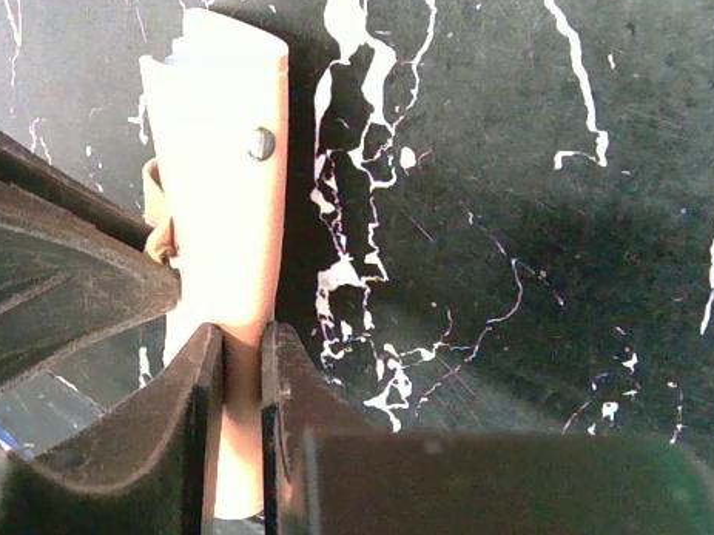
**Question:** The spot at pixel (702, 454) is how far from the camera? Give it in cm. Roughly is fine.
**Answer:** Roughly 15 cm from the viewpoint.

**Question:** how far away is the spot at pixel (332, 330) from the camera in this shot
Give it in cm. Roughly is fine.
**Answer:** Looks like 19 cm.

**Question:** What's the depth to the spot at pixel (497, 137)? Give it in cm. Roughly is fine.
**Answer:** 15 cm, roughly.

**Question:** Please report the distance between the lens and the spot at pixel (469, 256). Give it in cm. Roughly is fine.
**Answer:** The camera is 16 cm from the spot at pixel (469, 256).

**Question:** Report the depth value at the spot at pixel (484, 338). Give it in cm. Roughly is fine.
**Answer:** About 17 cm.

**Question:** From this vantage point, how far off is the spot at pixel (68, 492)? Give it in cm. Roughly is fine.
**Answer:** Somewhere near 4 cm.

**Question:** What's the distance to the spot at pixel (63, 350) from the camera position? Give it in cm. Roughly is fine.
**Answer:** Depth: 16 cm.

